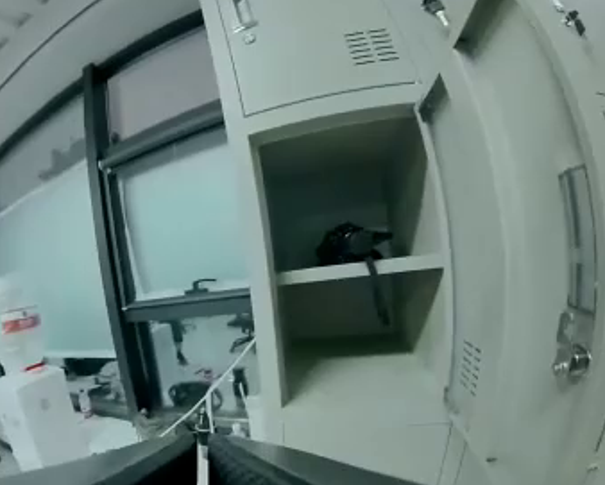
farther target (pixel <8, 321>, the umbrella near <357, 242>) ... Pixel <8, 321>
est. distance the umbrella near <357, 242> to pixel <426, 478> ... 39.0 cm
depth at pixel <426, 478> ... 34.2 cm
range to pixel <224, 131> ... 120.1 cm
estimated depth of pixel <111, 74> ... 130.8 cm
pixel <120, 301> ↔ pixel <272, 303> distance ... 116.6 cm
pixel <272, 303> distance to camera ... 38.7 cm
